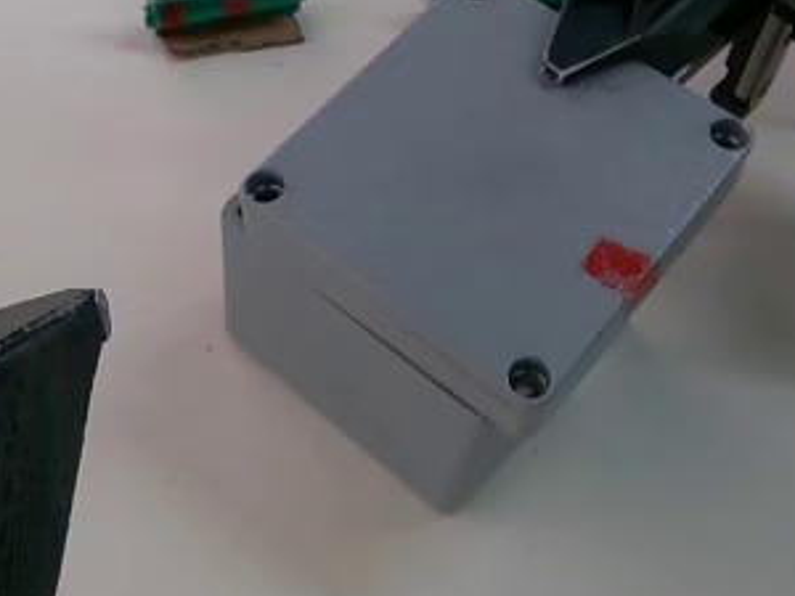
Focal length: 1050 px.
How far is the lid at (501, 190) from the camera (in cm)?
20.7
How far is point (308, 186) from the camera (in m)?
0.198
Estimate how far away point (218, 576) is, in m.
0.208
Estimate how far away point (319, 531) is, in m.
0.217
